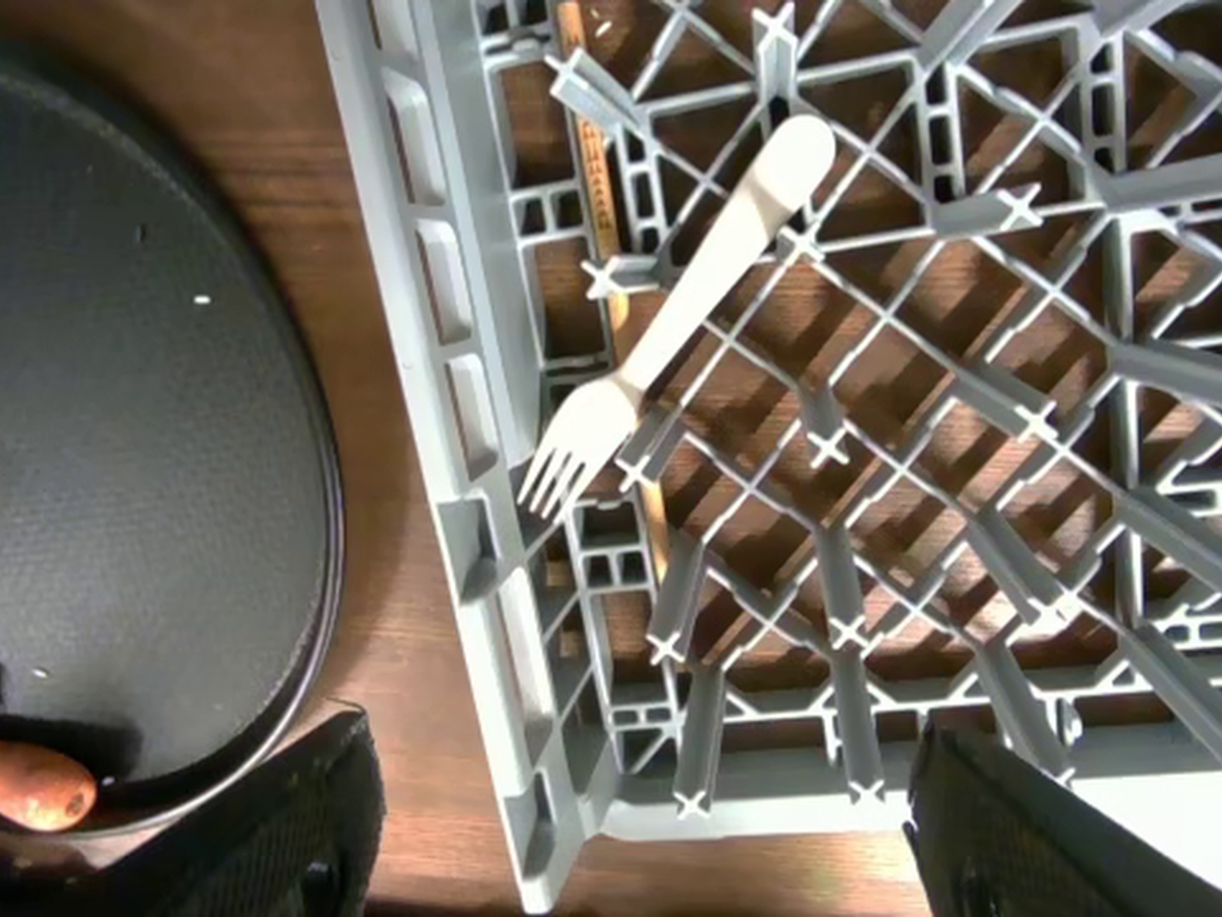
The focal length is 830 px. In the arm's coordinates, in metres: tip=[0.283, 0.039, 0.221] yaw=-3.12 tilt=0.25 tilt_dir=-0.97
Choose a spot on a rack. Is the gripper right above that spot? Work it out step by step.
Rack: pixel (479, 513)
Spot straight below the gripper: (734, 419)
Offset right in the image ≈ -0.072 m
Offset up in the image ≈ -0.016 m
Image right, in the arm's axes = (cos(yaw), sin(yaw)) = (cos(-3.12), sin(-3.12)) = (-1.000, -0.022)
Image up, in the arm's axes = (-sin(yaw), cos(yaw)) = (0.022, -1.000)
Move = offset right · image right + offset up · image up = -0.072 · (-1.000, -0.022) + (-0.016) · (0.022, -1.000) = (0.072, 0.018) m
Goal = tip + move = (0.283, 0.039) + (0.072, 0.018) = (0.355, 0.057) m
Distance to move = √(0.072² + 0.018²) = 0.074 m
Lined up (within 0.02 m)? 0.074 ≥ 0.02, so no
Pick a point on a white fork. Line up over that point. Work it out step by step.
White fork: pixel (681, 306)
Spot straight below the gripper: (734, 419)
Offset right in the image ≈ -0.017 m
Offset up in the image ≈ 0.043 m
Image right, in the arm's axes = (cos(yaw), sin(yaw)) = (cos(-3.12), sin(-3.12)) = (-1.000, -0.022)
Image up, in the arm's axes = (-sin(yaw), cos(yaw)) = (0.022, -1.000)
Move = offset right · image right + offset up · image up = -0.017 · (-1.000, -0.022) + 0.043 · (0.022, -1.000) = (0.018, -0.043) m
Goal = tip + move = (0.283, 0.039) + (0.018, -0.043) = (0.301, -0.004) m
Distance to move = √(0.018² + (-0.043)²) = 0.047 m
Lined up already (within 0.02 m)? 0.047 ≥ 0.02, so no
